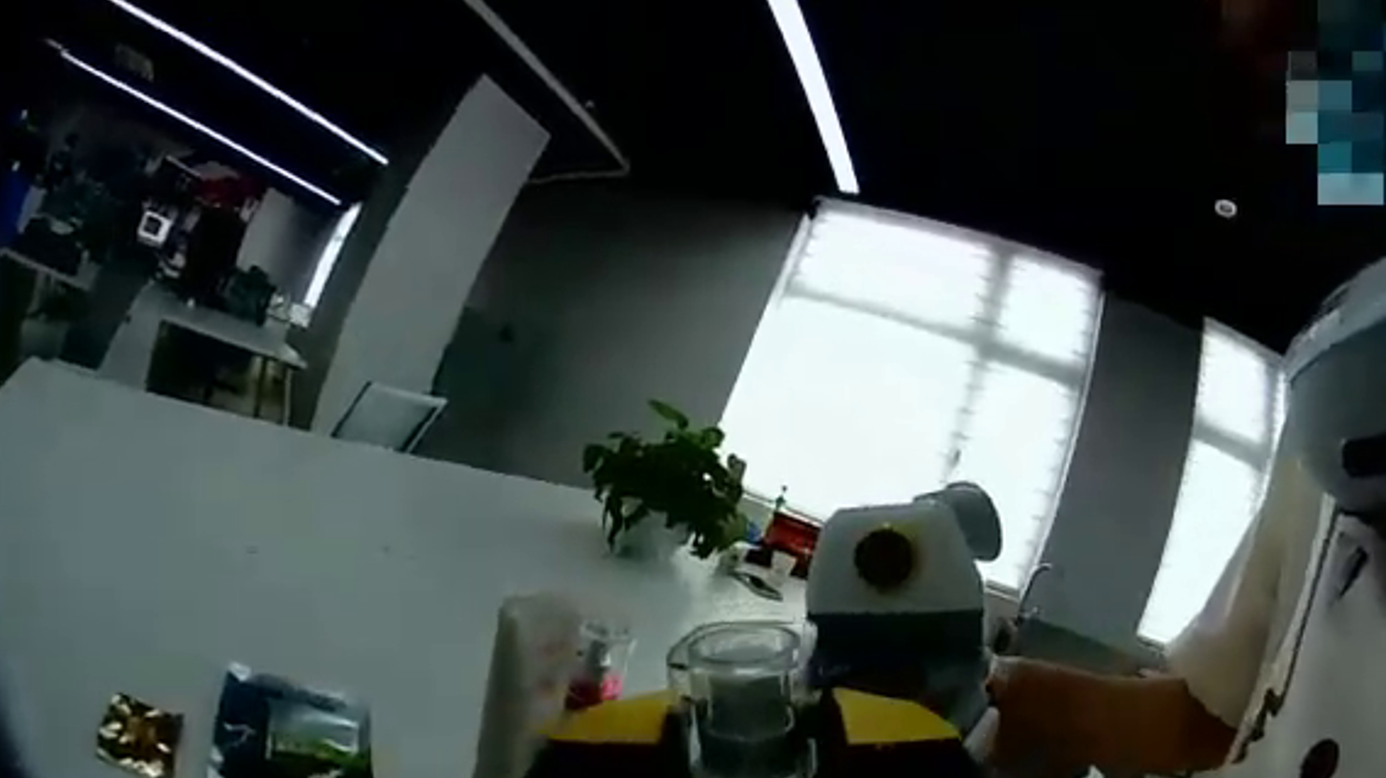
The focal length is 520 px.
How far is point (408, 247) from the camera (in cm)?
216.3
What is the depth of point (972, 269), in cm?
248.6
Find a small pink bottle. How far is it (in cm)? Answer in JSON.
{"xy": [599, 662], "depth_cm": 24.5}
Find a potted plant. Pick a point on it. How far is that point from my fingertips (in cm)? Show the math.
Where the fingertips would meet: at (743, 658), depth ~ 12.4 cm
Potted plant: at (672, 474), depth ~ 105.2 cm
Ahead = object depth - fingertip depth = 105.2 - 12.4 = 92.8 cm
Right of the fingertips ~ -16.6 cm
Down from the fingertips ~ -2.0 cm
Straight-line distance = sqrt(ahead**2 + right**2 + down**2) = sqrt(92.8**2 + (-16.6)**2 + (-2.0)**2) = 94.3 cm
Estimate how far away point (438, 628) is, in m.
0.435
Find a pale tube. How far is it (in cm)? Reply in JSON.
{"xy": [533, 669], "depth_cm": 19.3}
